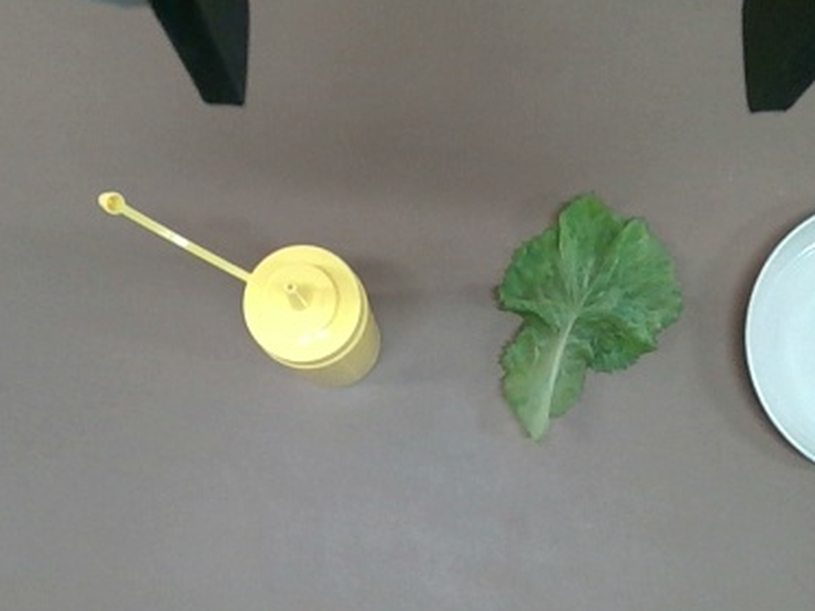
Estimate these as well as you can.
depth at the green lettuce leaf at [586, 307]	58.6 cm
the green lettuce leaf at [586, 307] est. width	14.1 cm
